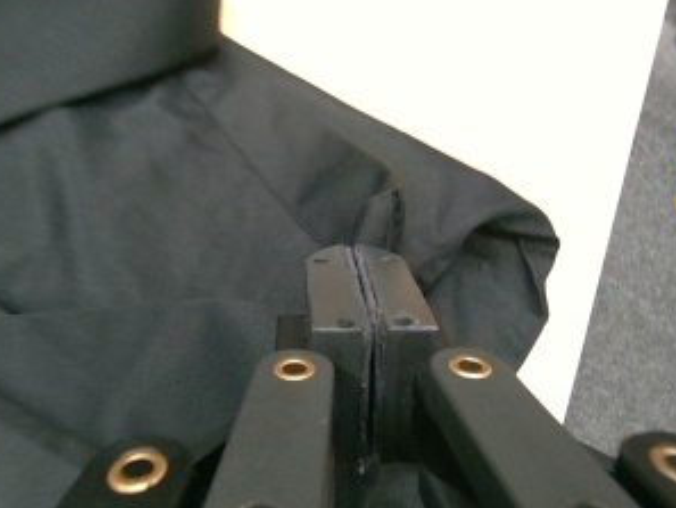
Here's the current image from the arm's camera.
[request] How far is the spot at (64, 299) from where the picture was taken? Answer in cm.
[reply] 15.0 cm
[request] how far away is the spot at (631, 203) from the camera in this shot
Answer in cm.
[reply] 107.2 cm
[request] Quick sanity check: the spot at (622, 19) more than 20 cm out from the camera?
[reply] yep
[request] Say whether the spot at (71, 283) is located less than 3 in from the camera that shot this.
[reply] nope
